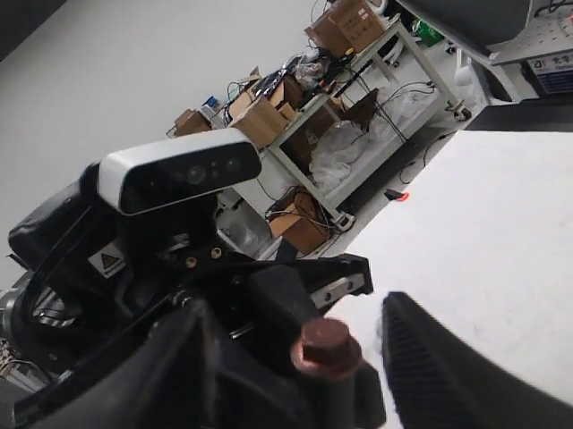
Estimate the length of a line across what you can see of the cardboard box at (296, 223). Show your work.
Physical size ≈ 30.0 cm
Edge pixels: (286, 206), (313, 250)
Apparent size = √((313 - 286)² + (250 - 206)²) = 52 px
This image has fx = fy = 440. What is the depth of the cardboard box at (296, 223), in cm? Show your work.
Depth = focal length · physical size / apparent size = 440 · 30.0 / 52 = 253.8 cm
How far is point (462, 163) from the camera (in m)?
0.682
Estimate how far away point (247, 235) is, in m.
3.309
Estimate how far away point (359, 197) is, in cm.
248.7
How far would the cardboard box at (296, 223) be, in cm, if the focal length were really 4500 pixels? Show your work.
Depth = focal length · physical size / apparent size = 4500 · 30.0 / 52 = 2596.2 cm
